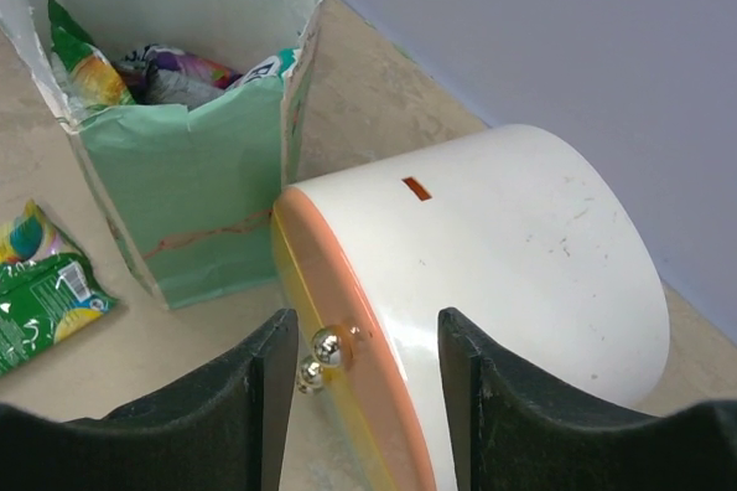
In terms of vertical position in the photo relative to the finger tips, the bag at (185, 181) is further up.
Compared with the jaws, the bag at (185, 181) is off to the left.
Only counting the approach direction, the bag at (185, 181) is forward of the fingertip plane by 13.5 cm.
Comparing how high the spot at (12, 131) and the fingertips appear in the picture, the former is higher.
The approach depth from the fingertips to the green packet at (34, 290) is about 16.4 cm.
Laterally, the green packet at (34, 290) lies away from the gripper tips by 29.2 cm left.
